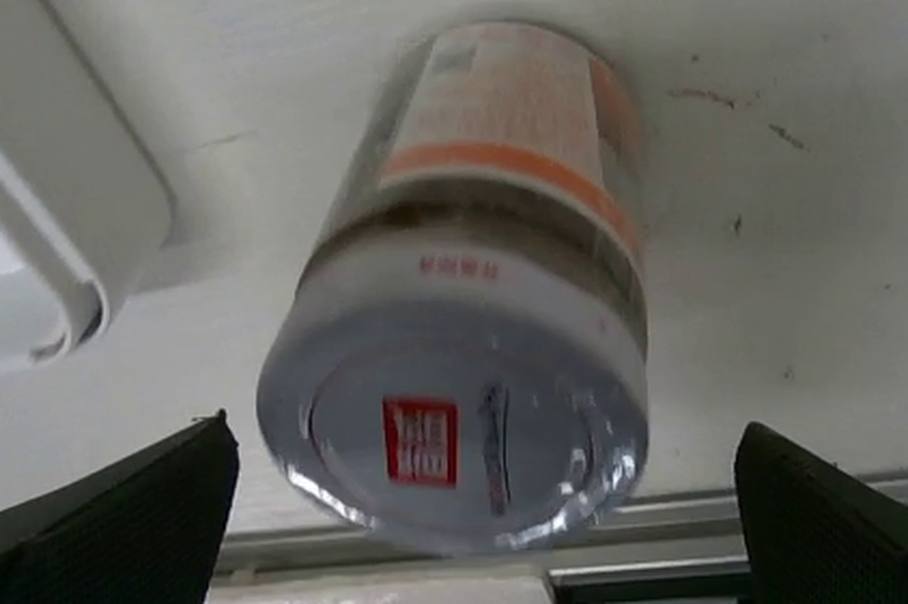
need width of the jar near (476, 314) Roughly 53 millimeters.
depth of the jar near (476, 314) That's 112 millimeters.
